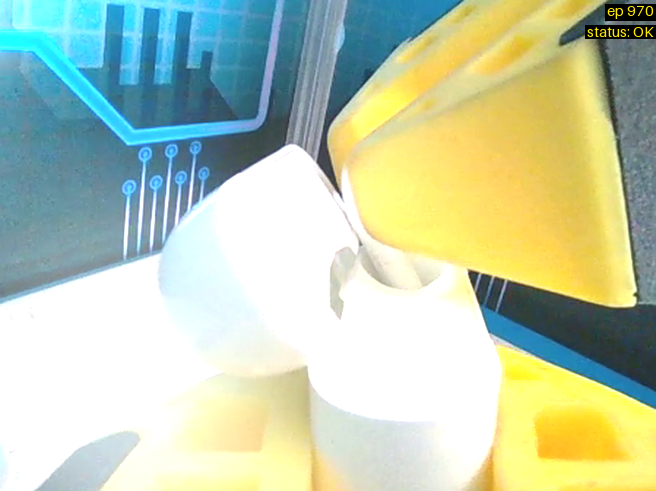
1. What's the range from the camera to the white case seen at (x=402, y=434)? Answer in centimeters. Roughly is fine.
5 centimetres
